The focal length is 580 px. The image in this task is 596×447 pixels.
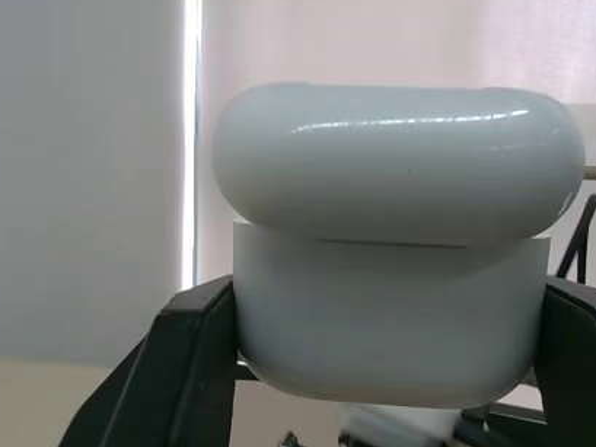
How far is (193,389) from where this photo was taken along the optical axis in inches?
2.65

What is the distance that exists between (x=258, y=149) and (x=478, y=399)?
0.05 metres

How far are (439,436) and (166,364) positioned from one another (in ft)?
0.70

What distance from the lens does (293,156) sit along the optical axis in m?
0.07

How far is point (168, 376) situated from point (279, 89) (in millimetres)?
41

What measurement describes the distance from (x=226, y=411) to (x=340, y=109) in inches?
1.94

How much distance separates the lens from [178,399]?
0.06m

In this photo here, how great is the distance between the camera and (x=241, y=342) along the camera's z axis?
0.313 ft

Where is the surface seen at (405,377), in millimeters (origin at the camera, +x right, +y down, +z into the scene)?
(17, 24, 86)

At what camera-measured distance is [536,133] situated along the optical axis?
0.234 feet

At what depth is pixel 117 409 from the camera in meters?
0.06

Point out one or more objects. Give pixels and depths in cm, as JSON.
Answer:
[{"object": "white case", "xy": [394, 262], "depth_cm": 8.5}]

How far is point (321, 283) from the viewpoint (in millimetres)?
88

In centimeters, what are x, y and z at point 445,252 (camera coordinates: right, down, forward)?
(2.2, 0.4, 8.3)

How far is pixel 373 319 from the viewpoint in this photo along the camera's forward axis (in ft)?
0.29
